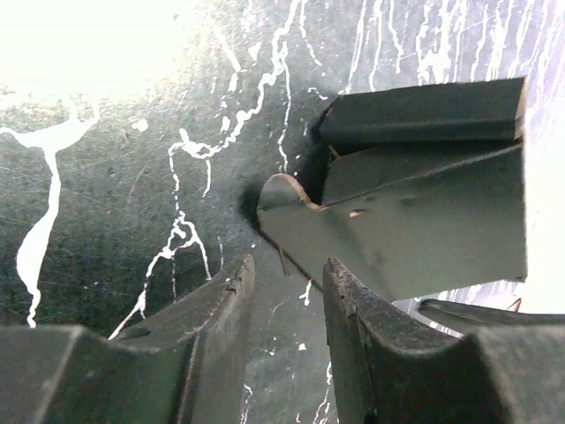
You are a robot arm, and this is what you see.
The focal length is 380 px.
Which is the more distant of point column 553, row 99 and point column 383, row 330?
It's point column 553, row 99.
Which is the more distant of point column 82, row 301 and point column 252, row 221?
It's point column 252, row 221.
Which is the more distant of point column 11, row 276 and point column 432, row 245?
It's point column 432, row 245.
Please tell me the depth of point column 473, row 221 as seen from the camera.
6.1in or so.
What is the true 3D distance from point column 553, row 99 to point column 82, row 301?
Best guess: 23.5in.
